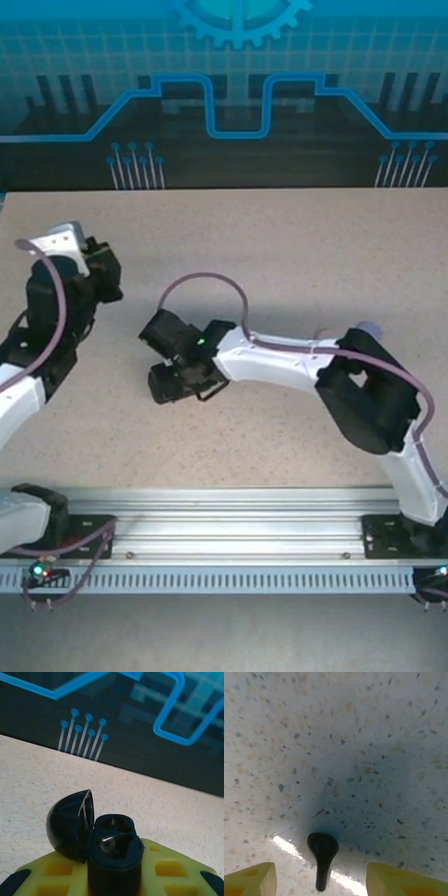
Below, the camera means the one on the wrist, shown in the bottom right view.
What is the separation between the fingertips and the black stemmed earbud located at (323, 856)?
1.3 centimetres
